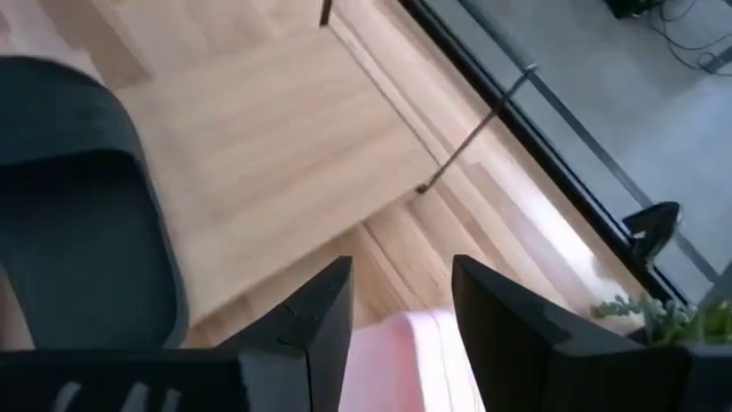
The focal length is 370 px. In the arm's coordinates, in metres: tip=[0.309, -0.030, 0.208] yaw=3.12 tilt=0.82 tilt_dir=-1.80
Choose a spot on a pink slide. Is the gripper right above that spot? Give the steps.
Pink slide: pixel (407, 366)
Going straight down, the gripper lands at: (329, 341)
Error right in the image ~ 0.057 m
Error up in the image ~ -0.020 m
Image right, in the arm's axes = (cos(yaw), sin(yaw)) = (cos(3.12), sin(3.12)) = (-1.000, 0.022)
Image up, in the arm's axes = (-sin(yaw), cos(yaw)) = (-0.022, -1.000)
Move = error right * image right + error up * image up = 0.057 * (-1.000, 0.022) + (-0.020) * (-0.022, -1.000) = (-0.057, 0.021) m
New position = tip + move = (0.309, -0.030) + (-0.057, 0.021) = (0.252, -0.009) m
Distance to move = sqrt((-0.057)**2 + 0.021**2) = 0.061 m
Lined up (within 0.02 m)? 0.061 >= 0.02, so no
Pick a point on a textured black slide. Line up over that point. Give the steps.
Textured black slide: pixel (87, 258)
Going straight down, the gripper lands at: (329, 341)
Error right in the image ~ -0.163 m
Error up in the image ~ 0.039 m
Image right, in the arm's axes = (cos(yaw), sin(yaw)) = (cos(3.12), sin(3.12)) = (-1.000, 0.022)
Image up, in the arm's axes = (-sin(yaw), cos(yaw)) = (-0.022, -1.000)
Move = error right * image right + error up * image up = -0.163 * (-1.000, 0.022) + 0.039 * (-0.022, -1.000) = (0.162, -0.043) m
New position = tip + move = (0.309, -0.030) + (0.162, -0.043) = (0.471, -0.073) m
Distance to move = sqrt(0.162**2 + (-0.043)**2) = 0.168 m
Lined up before the move (within 0.02 m)? 0.168 >= 0.02, so no
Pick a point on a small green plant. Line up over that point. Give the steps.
Small green plant: pixel (679, 324)
Going straight down, the gripper lands at: (329, 341)
Error right in the image ~ 0.292 m
Error up in the image ~ 0.013 m
Image right, in the arm's axes = (cos(yaw), sin(yaw)) = (cos(3.12), sin(3.12)) = (-1.000, 0.022)
Image up, in the arm's axes = (-sin(yaw), cos(yaw)) = (-0.022, -1.000)
Move = error right * image right + error up * image up = 0.292 * (-1.000, 0.022) + 0.013 * (-0.022, -1.000) = (-0.292, -0.007) m
New position = tip + move = (0.309, -0.030) + (-0.292, -0.007) = (0.017, -0.037) m
Distance to move = sqrt((-0.292)**2 + (-0.007)**2) = 0.292 m
Lined up before the move (within 0.02 m)? 0.292 >= 0.02, so no
